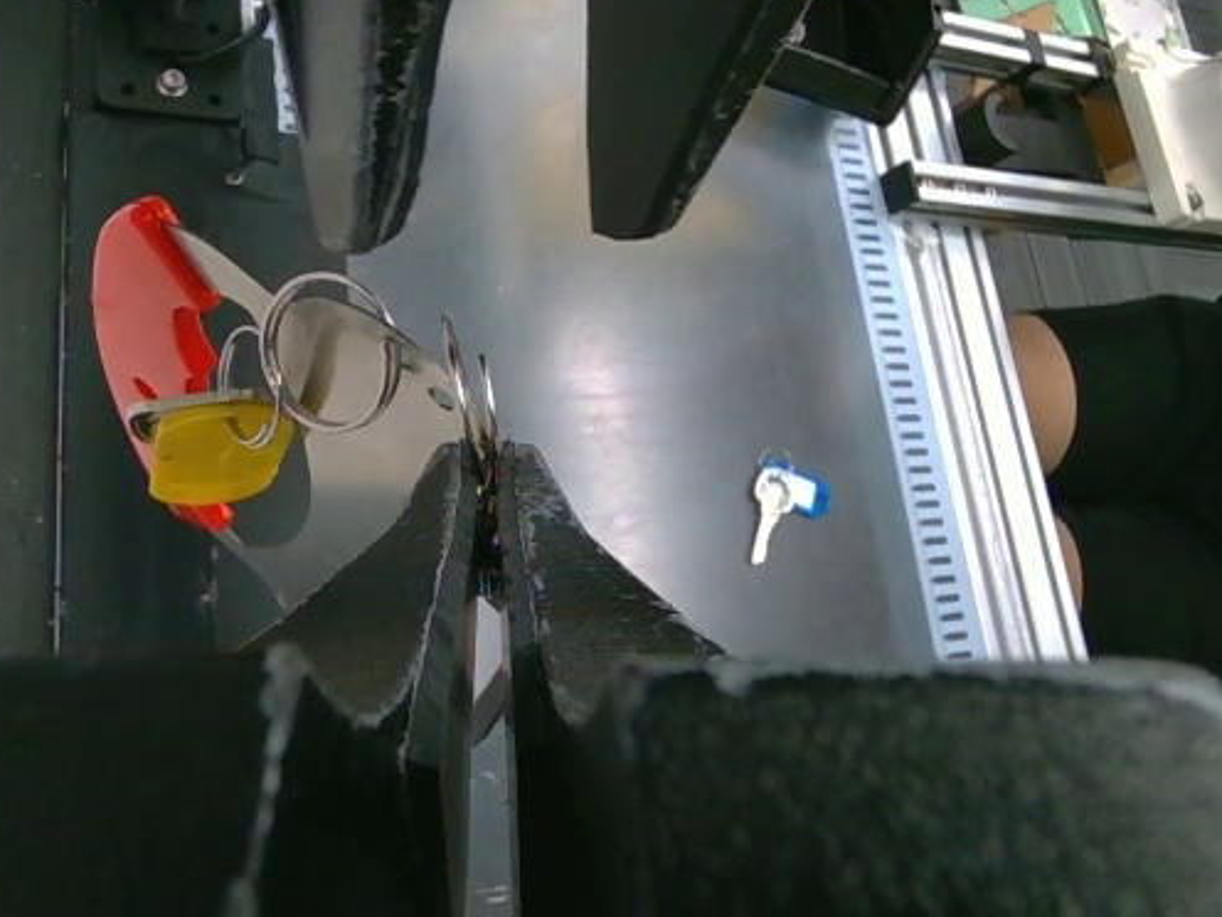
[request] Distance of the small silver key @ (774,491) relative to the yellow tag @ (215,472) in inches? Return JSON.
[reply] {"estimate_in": 18.1}
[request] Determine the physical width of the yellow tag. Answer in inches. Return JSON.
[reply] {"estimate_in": 0.9}
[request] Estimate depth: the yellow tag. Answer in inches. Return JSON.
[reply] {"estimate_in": 7.0}
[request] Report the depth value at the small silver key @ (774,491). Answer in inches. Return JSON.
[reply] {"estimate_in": 23.2}
